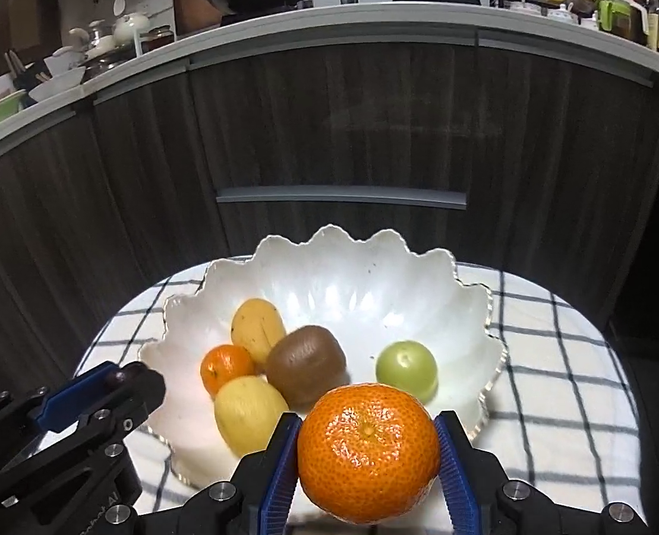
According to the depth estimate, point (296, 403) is 268 mm from the camera.
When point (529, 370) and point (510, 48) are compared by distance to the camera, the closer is point (529, 370).
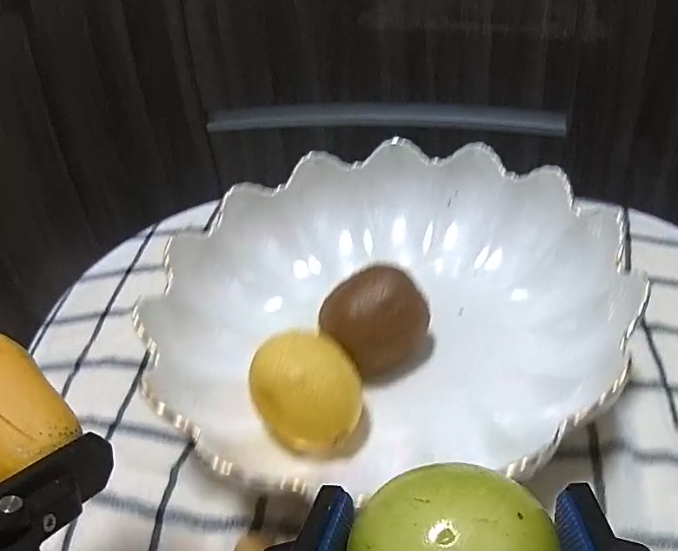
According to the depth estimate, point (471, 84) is 735 mm from the camera.
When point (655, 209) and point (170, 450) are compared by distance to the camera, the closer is point (170, 450).
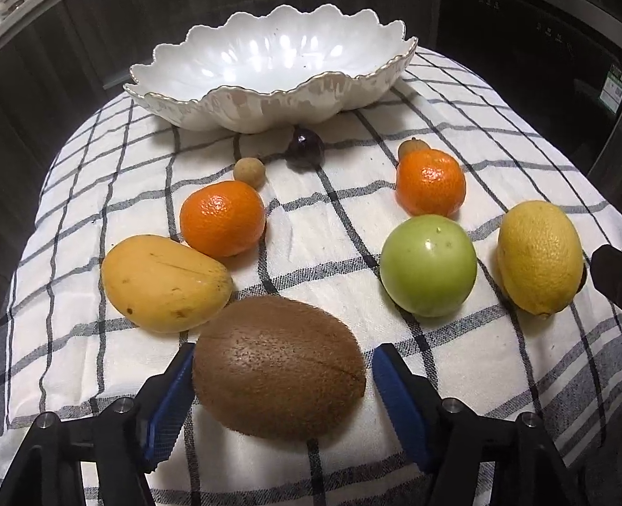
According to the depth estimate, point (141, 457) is 54 mm from the camera.
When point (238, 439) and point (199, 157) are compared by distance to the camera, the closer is point (238, 439).
